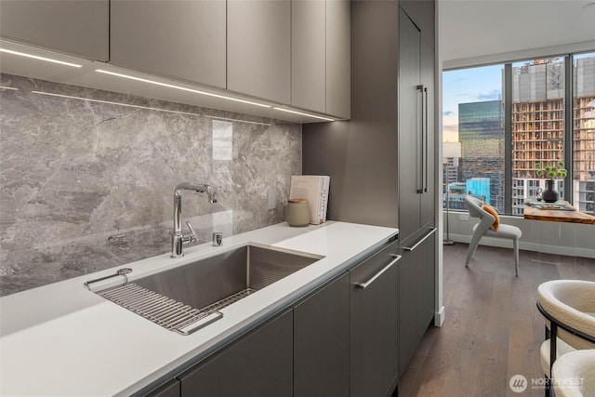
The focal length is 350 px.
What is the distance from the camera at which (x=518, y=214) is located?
213 inches

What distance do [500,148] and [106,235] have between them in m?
5.75

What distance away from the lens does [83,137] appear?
1.15m

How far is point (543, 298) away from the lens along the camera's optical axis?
121cm

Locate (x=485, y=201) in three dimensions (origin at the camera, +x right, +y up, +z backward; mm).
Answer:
(3020, -45, -5629)

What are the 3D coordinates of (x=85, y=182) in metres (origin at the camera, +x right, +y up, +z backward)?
(-0.70, 0.05, -1.16)

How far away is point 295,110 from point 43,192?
1.06m

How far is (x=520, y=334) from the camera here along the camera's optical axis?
2627 mm

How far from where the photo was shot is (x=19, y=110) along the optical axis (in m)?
1.00

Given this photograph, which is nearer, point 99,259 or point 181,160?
point 99,259

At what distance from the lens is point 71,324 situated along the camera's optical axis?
806mm

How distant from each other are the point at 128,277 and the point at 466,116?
19.2ft

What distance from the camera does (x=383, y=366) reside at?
5.58ft

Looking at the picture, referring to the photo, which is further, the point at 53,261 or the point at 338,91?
the point at 338,91

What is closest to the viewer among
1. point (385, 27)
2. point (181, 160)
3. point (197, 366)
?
point (197, 366)

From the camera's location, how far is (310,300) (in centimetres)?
110

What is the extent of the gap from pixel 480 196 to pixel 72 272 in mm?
5797

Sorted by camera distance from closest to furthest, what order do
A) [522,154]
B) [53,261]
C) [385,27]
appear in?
[53,261] < [385,27] < [522,154]

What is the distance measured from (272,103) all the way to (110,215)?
77 cm

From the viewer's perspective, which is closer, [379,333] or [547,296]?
[547,296]

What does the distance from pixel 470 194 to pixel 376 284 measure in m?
4.78

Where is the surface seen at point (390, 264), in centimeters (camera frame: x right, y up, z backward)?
(45, -32, -172)

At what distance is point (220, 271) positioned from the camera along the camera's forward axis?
147 centimetres
